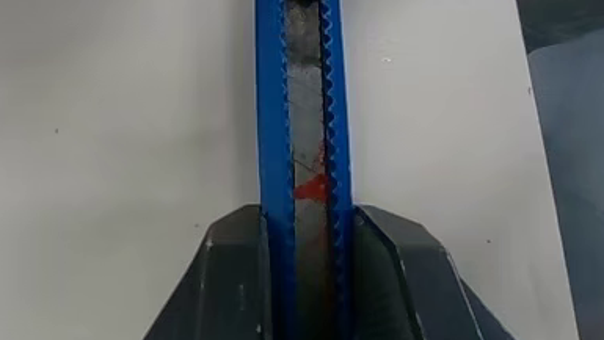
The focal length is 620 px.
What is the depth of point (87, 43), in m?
0.110
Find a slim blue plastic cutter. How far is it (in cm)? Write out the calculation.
Position in the image: (300, 146)
Edges: (258, 134), (348, 130)
Apparent span = sqrt((348 - 258)^2 + (134 - 130)^2) = 90 px
Actual span ≈ 1.4 cm
Depth = focal length * actual span / apparent span = 620 * 1.4 / 90 = 9.6 cm
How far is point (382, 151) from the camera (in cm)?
11.7
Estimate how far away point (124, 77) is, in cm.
10.8
